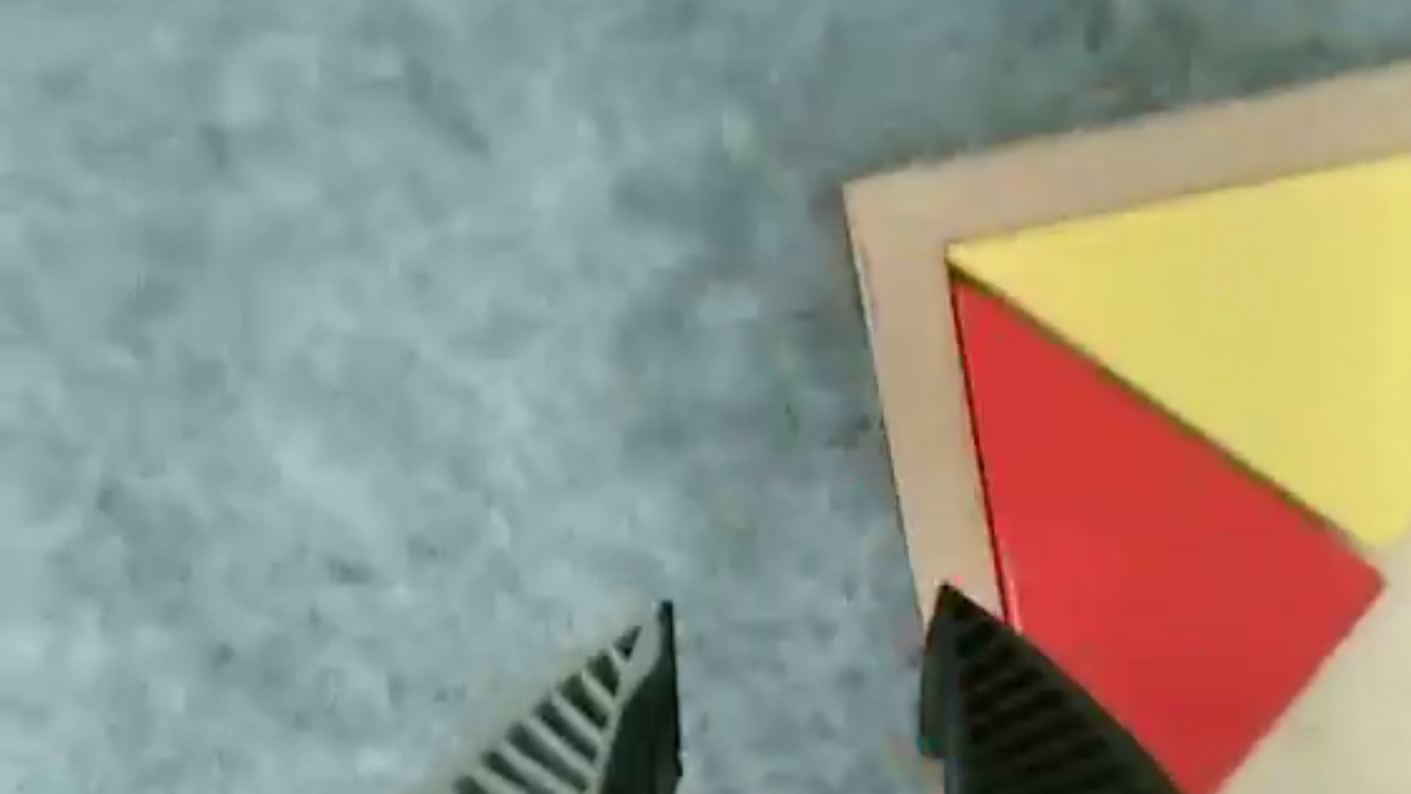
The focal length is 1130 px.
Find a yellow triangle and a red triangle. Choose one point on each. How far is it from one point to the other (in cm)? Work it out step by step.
Yellow triangle: pixel (1341, 320), depth ≈ 14.0 cm
Red triangle: pixel (1186, 594), depth ≈ 14.7 cm
Offset across the image ≈ 3.8 cm
Depth offset = 14.7 - 14.0 = 0.7 cm
Total distance = √(offset across the image² + depth offset²) = √(3.8² + 0.7²) = 3.9 cm
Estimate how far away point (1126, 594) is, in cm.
14.7
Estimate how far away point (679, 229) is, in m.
0.14
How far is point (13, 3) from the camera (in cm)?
13.4
